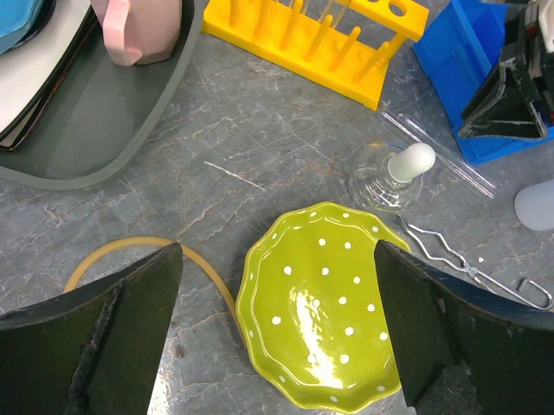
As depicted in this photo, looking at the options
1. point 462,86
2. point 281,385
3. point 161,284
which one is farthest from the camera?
point 462,86

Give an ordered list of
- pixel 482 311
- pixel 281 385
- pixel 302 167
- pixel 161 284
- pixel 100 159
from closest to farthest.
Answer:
pixel 482 311, pixel 161 284, pixel 281 385, pixel 100 159, pixel 302 167

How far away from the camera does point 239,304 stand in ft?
0.988

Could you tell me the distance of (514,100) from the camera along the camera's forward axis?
292 millimetres

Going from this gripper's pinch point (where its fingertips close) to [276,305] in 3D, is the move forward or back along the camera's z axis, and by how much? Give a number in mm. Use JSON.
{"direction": "forward", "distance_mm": 174}

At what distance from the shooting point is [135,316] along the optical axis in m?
0.101

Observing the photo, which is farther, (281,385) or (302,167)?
(302,167)

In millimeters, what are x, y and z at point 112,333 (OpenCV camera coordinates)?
(-44, 33, 88)

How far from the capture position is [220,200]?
1.136 ft

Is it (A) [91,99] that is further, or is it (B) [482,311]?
(A) [91,99]

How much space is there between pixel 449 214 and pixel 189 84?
1.119 feet

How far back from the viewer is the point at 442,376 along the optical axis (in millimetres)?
87

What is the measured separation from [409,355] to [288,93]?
0.345m

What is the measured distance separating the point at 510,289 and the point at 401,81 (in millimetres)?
293

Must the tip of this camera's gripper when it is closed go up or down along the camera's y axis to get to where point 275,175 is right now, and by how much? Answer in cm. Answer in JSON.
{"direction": "up", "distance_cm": 5.4}

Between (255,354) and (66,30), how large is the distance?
349mm

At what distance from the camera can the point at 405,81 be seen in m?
0.449

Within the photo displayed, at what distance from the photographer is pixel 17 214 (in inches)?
11.71

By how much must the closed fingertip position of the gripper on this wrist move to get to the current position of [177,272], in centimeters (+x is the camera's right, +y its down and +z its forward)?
(-4.2, 0.8, -0.7)

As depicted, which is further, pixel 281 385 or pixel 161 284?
pixel 281 385

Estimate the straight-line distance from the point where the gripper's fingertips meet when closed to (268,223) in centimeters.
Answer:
20.4

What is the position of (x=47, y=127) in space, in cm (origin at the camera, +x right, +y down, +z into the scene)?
(-22.4, -7.7, 32.0)

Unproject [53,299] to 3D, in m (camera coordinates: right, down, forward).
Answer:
(-0.058, 0.023, 0.085)

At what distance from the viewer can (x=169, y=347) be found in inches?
11.82

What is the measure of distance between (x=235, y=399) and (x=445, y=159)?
368mm

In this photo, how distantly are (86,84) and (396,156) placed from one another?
12.41 inches

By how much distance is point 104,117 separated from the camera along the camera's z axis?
0.336m
